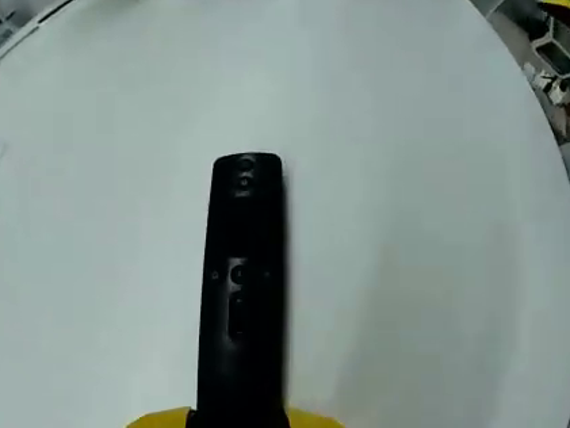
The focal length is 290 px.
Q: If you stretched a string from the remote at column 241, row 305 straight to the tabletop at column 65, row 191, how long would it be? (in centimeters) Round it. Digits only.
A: 16
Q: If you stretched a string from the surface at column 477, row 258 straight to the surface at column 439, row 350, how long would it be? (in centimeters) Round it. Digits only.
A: 6
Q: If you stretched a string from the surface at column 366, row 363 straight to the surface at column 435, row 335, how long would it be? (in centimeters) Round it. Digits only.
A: 4
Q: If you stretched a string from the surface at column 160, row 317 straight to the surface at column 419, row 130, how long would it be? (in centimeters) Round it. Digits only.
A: 20
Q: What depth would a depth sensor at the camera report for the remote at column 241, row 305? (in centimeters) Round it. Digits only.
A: 11
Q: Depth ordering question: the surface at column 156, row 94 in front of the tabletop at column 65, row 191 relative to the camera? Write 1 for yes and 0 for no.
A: 0
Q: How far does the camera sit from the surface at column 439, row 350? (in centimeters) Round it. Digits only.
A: 12
